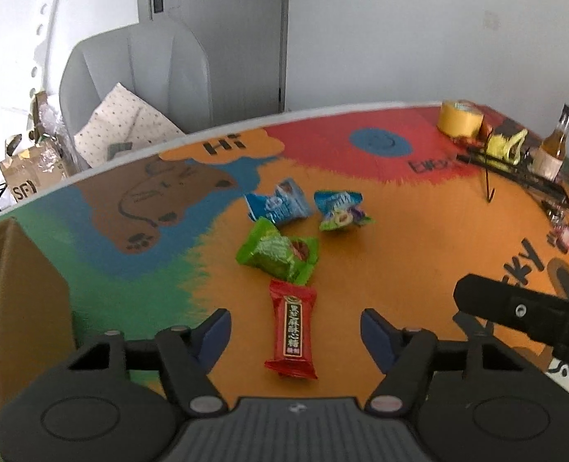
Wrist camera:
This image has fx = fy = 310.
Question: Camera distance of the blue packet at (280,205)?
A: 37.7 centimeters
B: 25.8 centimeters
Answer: B: 25.8 centimeters

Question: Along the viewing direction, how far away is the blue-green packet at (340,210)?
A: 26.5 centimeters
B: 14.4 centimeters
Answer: A: 26.5 centimeters

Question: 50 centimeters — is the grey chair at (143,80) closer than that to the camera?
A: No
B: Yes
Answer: A: No

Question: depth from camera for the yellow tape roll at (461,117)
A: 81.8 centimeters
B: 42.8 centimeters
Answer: B: 42.8 centimeters

